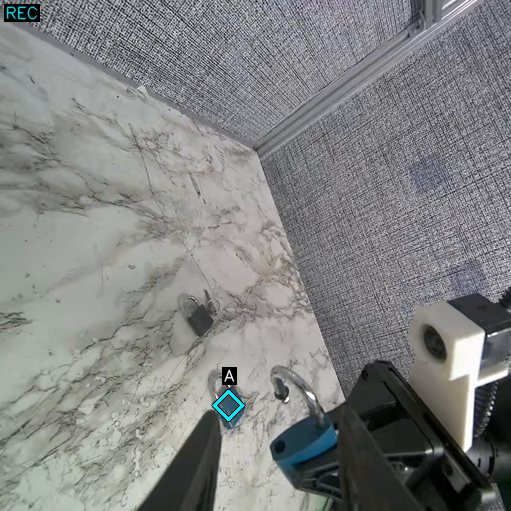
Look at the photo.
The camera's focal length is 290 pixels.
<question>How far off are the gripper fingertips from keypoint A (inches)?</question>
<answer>12.1 in</answer>
